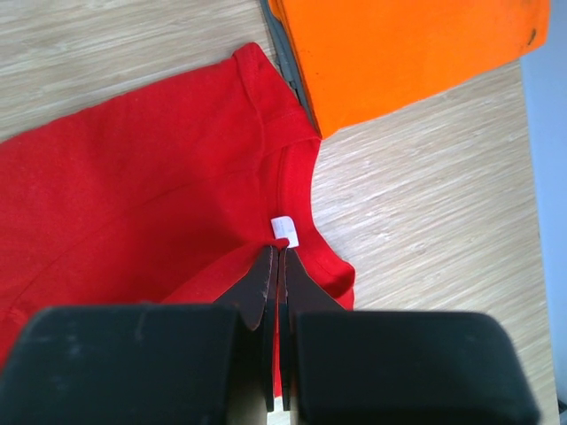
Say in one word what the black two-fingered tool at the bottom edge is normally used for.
Gripping
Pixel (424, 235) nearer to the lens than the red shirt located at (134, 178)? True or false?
False
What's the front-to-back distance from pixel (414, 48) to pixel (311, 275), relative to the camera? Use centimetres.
Pixel (311, 275) is 4.0 cm farther back.
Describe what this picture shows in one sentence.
A red garment with a small white tag lies on a light wood-grain surface beside a bright orange object.
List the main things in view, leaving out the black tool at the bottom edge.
Red garment, white tag, orange object, wood-grain surface
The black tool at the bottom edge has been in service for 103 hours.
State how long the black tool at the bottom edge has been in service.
It has been in service for 103 hours.
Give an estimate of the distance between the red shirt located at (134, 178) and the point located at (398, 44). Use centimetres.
Roughly 21.3 cm.
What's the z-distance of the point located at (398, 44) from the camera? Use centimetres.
Depth: 25.2 cm.
